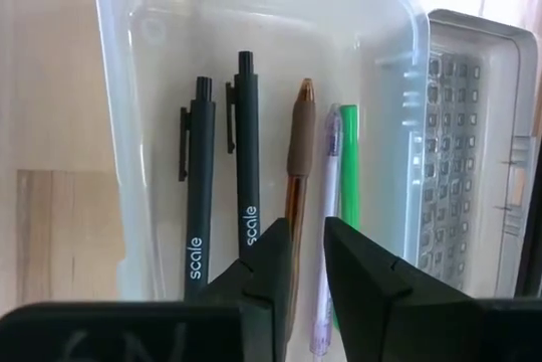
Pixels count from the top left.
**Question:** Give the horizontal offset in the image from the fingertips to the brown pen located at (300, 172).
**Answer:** 0.2 cm to the left

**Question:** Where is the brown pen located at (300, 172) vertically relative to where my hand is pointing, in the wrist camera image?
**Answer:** 0.3 cm up

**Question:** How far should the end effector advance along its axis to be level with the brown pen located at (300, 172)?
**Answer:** 5.5 cm

